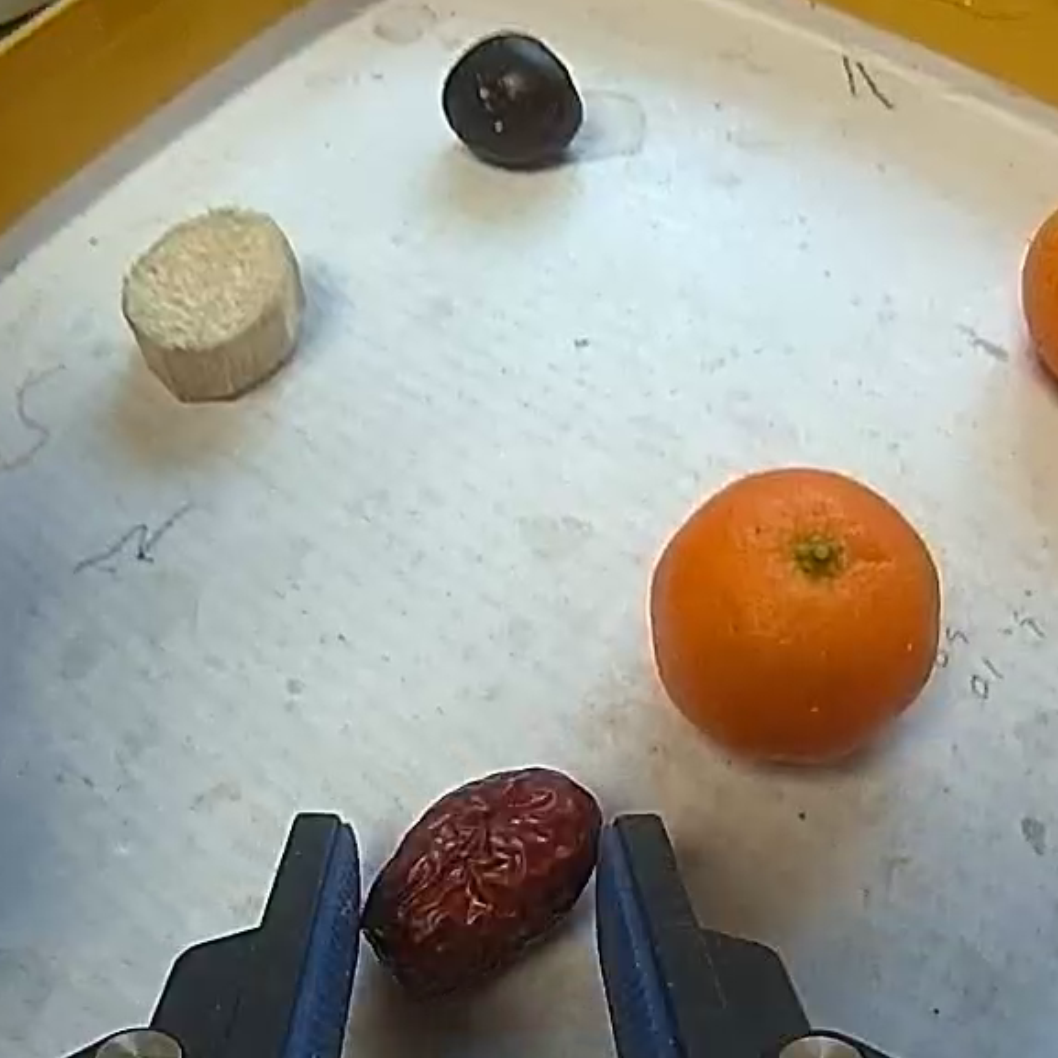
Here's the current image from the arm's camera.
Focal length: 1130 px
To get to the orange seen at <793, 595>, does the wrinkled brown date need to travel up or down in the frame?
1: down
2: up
2: up
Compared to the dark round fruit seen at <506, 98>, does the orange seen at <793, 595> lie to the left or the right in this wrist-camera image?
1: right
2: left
1: right
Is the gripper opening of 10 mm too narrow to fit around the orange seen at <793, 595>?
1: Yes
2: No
1: Yes
